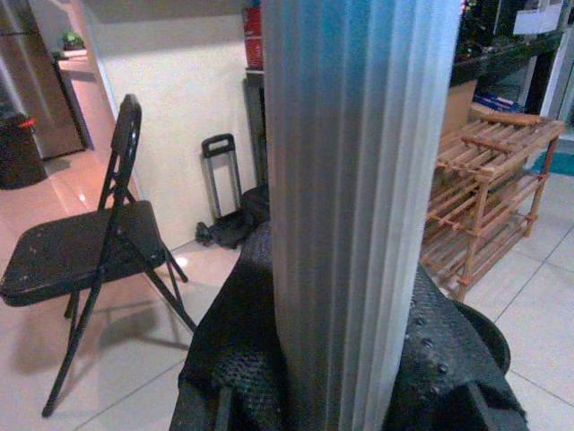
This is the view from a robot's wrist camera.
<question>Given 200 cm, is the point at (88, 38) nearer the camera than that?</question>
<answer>Yes</answer>
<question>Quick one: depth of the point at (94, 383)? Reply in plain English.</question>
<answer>That's 98.9 cm.</answer>
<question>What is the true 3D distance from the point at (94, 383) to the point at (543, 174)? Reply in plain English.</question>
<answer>approx 158.6 cm</answer>
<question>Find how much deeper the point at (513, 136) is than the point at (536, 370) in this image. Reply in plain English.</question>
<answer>It's 22.6 cm farther away.</answer>
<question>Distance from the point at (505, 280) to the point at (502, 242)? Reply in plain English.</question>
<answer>The distance is about 20.9 cm.</answer>
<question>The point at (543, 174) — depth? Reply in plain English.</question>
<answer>Maybe 129.6 cm.</answer>
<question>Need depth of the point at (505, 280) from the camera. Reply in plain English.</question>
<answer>Close to 122.9 cm.</answer>
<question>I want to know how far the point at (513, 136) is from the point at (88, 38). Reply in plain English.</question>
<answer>About 137.8 cm apart.</answer>
